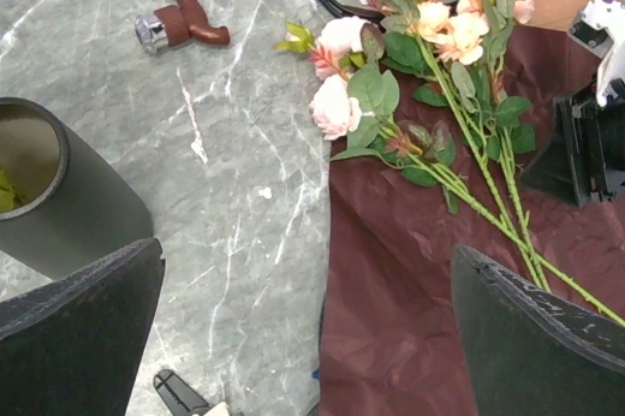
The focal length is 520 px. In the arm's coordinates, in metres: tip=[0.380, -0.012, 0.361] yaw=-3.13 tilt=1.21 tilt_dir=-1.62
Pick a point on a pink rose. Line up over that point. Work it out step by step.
Pink rose: at (335, 110)
Going straight down, the gripper lands at: (258, 329)
Gap right in the image ≈ 0.060 m
Gap up in the image ≈ 0.199 m
Image right, in the arm's axes = (cos(yaw), sin(yaw)) = (cos(-3.13), sin(-3.13)) = (-1.000, -0.012)
Image up, in the arm's axes = (-sin(yaw), cos(yaw)) = (0.012, -1.000)
Move = gap right * image right + gap up * image up = 0.060 * (-1.000, -0.012) + 0.199 * (0.012, -1.000) = (-0.058, -0.200) m
New position = tip + move = (0.380, -0.012) + (-0.058, -0.200) = (0.322, -0.212) m
Length of the move = sqrt((-0.058)^2 + (-0.200)^2) = 0.208 m
Lined up before the move (within 0.02 m)? 0.208 >= 0.02, so no
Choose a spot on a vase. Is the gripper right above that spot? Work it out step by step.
Vase: at (81, 218)
Going straight down, the gripper lands at: (258, 329)
Gap right in the image ≈ -0.116 m
Gap up in the image ≈ 0.052 m
Image right, in the arm's axes = (cos(yaw), sin(yaw)) = (cos(-3.13), sin(-3.13)) = (-1.000, -0.012)
Image up, in the arm's axes = (-sin(yaw), cos(yaw)) = (0.012, -1.000)
Move = gap right * image right + gap up * image up = -0.116 * (-1.000, -0.012) + 0.052 * (0.012, -1.000) = (0.117, -0.051) m
New position = tip + move = (0.380, -0.012) + (0.117, -0.051) = (0.497, -0.063) m
Length of the move = sqrt(0.117^2 + (-0.051)^2) = 0.128 m
Lined up (within 0.02 m)? 0.128 >= 0.02, so no
